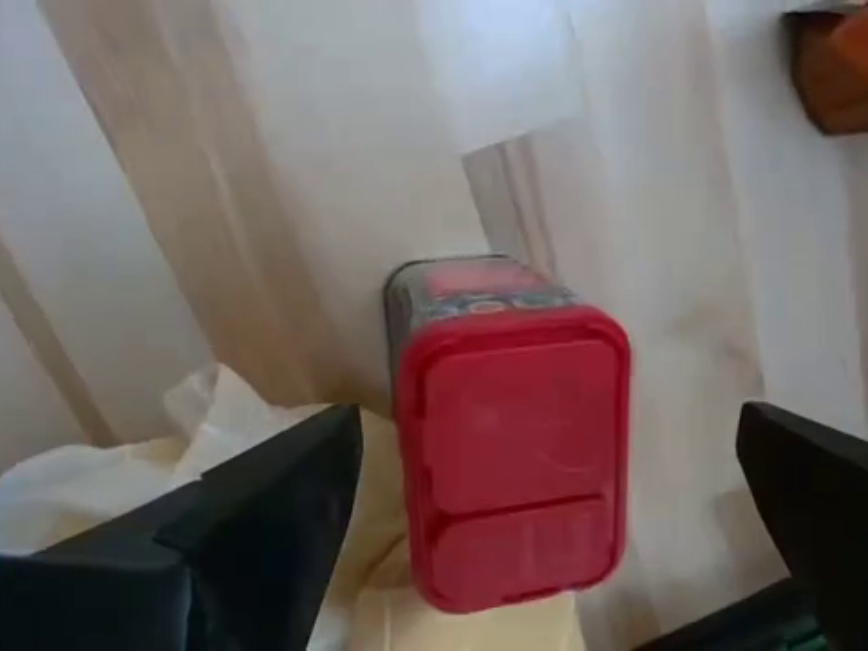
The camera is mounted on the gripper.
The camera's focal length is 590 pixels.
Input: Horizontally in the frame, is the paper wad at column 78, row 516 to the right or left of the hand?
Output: left
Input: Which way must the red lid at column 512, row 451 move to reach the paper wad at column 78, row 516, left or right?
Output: left
